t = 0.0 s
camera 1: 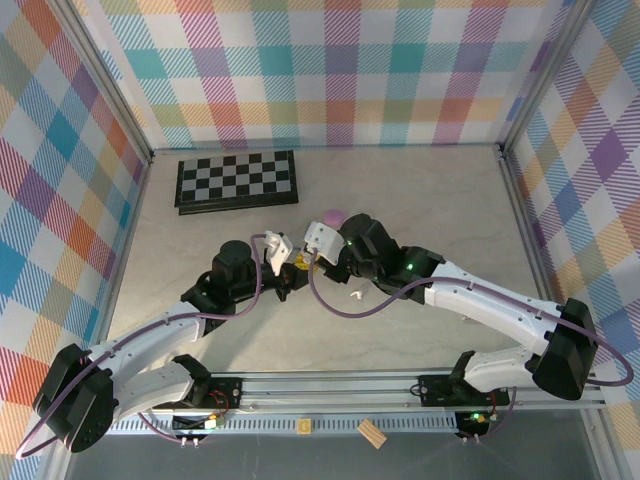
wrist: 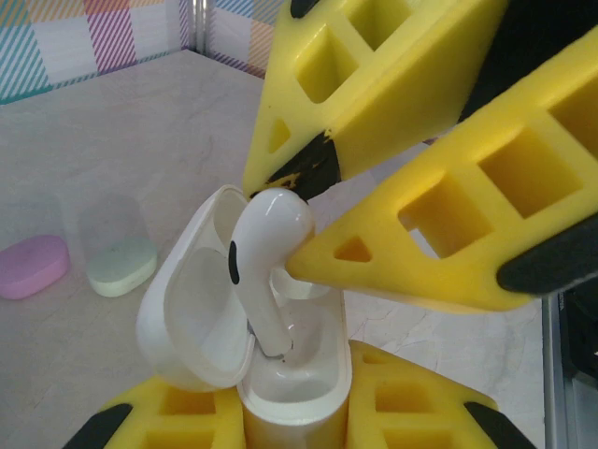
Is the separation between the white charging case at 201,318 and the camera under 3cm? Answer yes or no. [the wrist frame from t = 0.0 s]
No.
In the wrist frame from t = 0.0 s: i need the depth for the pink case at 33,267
28.8cm.
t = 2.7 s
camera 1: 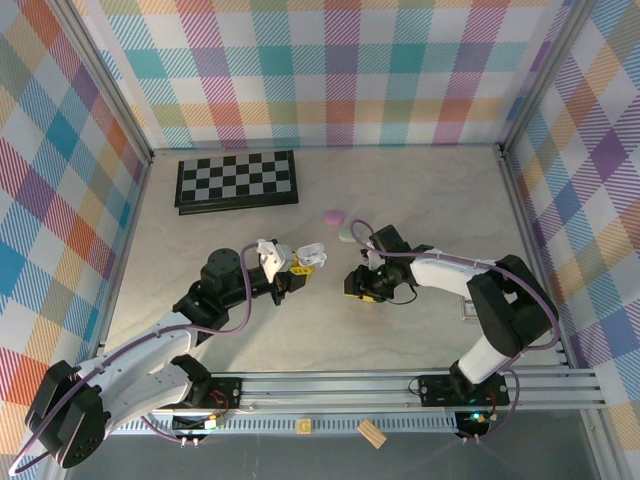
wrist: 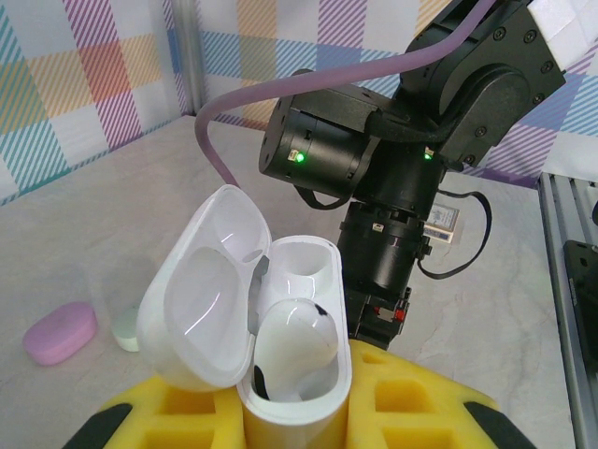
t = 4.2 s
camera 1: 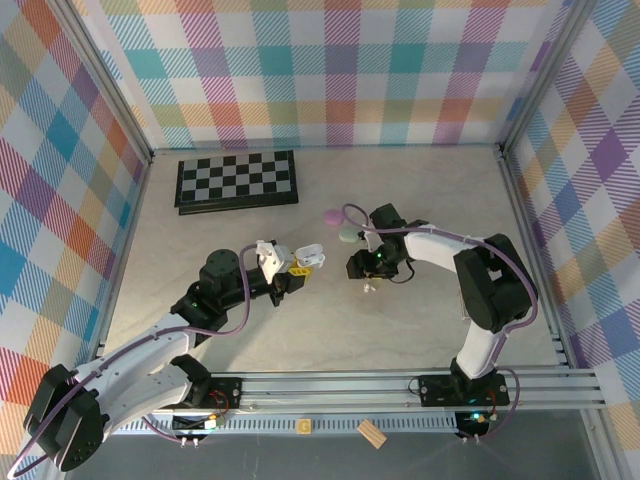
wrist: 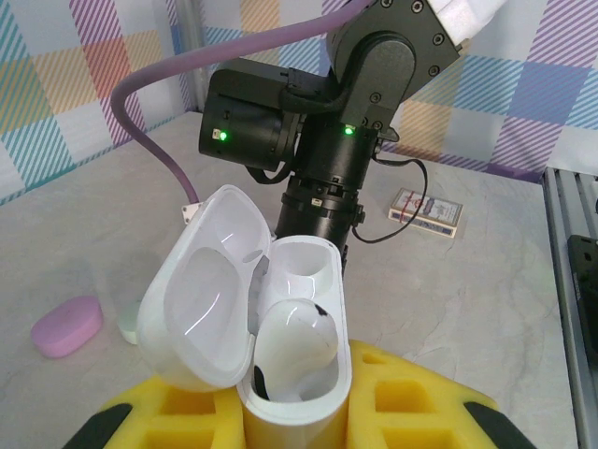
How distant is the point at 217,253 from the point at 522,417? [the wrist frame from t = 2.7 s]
33.0cm.
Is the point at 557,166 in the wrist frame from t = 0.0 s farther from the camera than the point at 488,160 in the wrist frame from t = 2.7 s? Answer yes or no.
No.
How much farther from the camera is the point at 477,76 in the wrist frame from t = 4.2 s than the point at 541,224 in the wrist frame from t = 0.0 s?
56.6cm.
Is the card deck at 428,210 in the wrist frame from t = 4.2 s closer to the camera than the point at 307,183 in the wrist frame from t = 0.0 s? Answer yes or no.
No.
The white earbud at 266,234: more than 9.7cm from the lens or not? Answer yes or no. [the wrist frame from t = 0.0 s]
No.
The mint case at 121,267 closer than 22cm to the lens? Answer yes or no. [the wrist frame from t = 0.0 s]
No.
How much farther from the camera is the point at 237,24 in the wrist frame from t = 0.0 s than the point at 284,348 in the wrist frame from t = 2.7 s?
69.2cm.
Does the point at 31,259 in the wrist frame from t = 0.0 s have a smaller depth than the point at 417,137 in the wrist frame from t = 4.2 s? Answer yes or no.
Yes.
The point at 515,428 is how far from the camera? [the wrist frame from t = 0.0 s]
5.5cm.
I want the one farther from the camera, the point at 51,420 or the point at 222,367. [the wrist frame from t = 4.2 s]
The point at 51,420.
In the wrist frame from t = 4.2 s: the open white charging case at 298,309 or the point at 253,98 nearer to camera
The open white charging case at 298,309.
